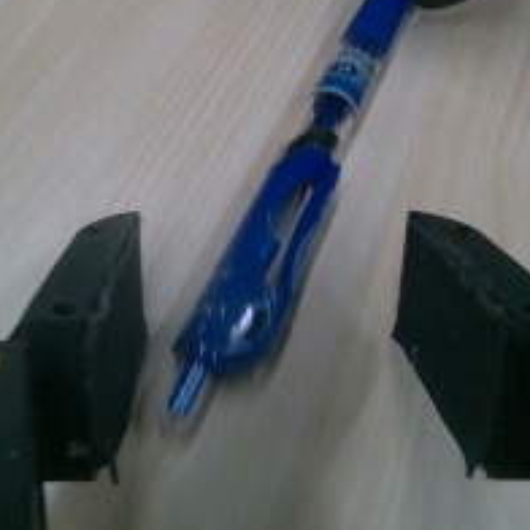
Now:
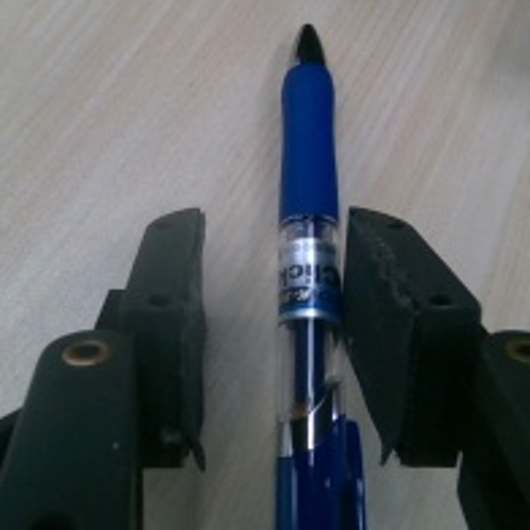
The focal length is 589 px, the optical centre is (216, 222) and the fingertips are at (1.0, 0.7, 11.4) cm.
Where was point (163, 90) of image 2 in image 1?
[87, 34]
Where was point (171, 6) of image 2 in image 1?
out of view
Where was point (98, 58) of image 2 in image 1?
[22, 5]
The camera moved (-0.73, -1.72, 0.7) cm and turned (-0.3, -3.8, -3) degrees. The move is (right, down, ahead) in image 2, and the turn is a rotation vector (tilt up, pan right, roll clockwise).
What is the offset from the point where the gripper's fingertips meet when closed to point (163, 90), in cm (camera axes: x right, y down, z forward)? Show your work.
Match in image 1: (87, 34)
Lens distortion: small
With the camera's turn undone = (87, 34) rotated by (0.3, 3.8, 3) degrees = (137, 27)
Shift in y = 27 - 90 = -63 px
Pixels from centre = 27 - 222 = -195 px
Depth = (focal length × move down - pixels from centre × move ahead) / shift = (589 × (-1.72) - (-195) × 0.7) / (-63) = (-1013.08 - (-136.5)) / (-63) = -876.58 / (-63) = 13.9 cm
Right of the camera = (x - centre x) × depth / focal length = (163 - 216) × 13.9 / 589 = -1.3 cm
Down from the camera = (y - centre y) × depth / focal length = (90 - 222) × 13.9 / 589 = -3.1 cm
From the fingertips = (right, down, depth) - fingertips = (-1.3, -3.1, 13.9) - (1.0, 0.7, 11.4) = (-2.3, -3.8, 2.5) cm
If I closed now, would that point be between the fingertips? no
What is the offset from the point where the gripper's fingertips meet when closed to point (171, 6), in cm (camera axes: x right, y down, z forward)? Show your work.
Match in image 1: out of view, so can't triangulate
Depth ≈ 14.9 cm
Right of the camera = (x - centre x) × depth / focal length = (171 - 216) × 14.9 / 589 = -1.1 cm
Down from the camera = (y - centre y) × depth / focal length = (6 - 222) × 14.9 / 589 = -5.5 cm
From the fingertips = (right, down, depth) - fingertips = (-1.1, -5.5, 14.9) - (1.0, 0.7, 11.4) = (-2.1, -6.2, 3.5) cm
If I closed now, would that point be between the fingertips? no
